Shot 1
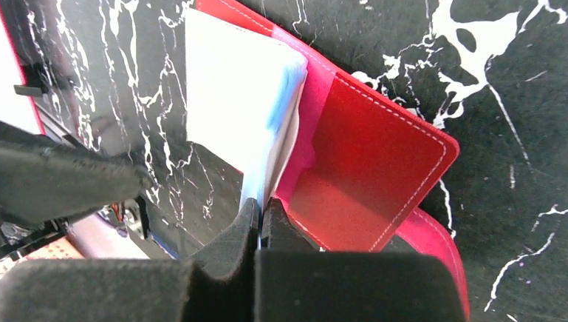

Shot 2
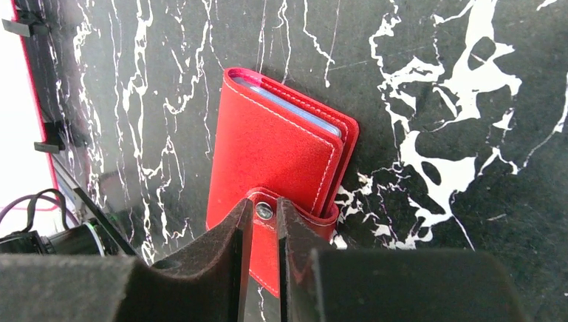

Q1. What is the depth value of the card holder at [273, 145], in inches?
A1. 5.6 inches

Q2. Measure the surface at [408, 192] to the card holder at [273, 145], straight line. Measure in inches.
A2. 2.3 inches

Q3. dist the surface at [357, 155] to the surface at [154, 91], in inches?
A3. 6.8 inches

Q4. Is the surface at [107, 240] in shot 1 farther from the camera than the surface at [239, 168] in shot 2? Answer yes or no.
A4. yes

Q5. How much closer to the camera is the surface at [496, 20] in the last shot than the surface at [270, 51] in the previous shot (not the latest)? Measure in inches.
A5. 2.2 inches

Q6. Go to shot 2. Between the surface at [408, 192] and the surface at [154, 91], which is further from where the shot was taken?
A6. the surface at [154, 91]

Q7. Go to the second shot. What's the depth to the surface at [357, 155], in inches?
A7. 5.5 inches

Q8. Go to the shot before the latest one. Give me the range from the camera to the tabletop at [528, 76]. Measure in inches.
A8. 4.3 inches

